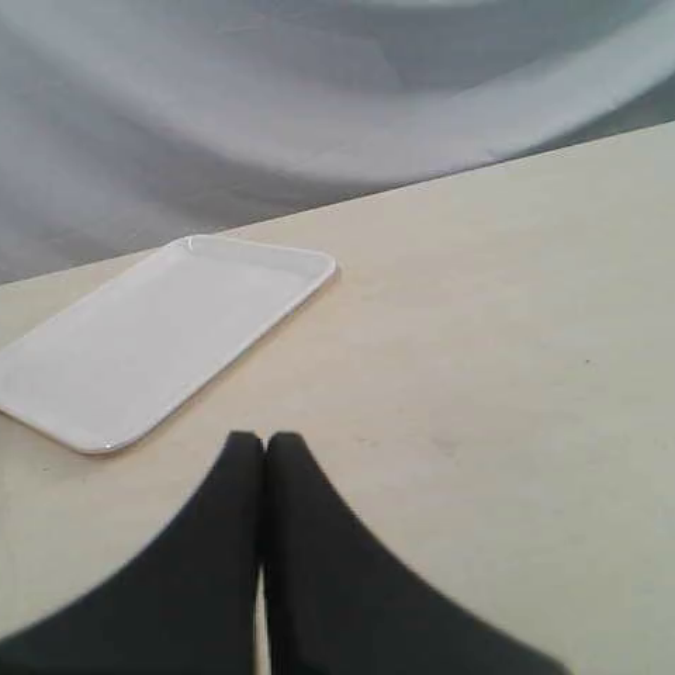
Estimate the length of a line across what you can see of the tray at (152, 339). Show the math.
Real span ≈ 26.0 cm
Edges: (24, 423), (295, 248)
Span in pixels = √((295 − 24)² + (423 − 248)²) = 323 px
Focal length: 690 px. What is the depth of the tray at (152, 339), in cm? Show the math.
Depth = focal length × real span ÷ span in pixels = 690 × 26.0 ÷ 323 = 55.5 cm
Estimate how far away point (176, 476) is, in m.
0.40
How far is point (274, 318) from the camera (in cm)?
50.8
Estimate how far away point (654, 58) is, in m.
1.15
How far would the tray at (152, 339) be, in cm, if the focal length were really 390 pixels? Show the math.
Depth = focal length × real span ÷ span in pixels = 390 × 26.0 ÷ 323 = 31.4 cm
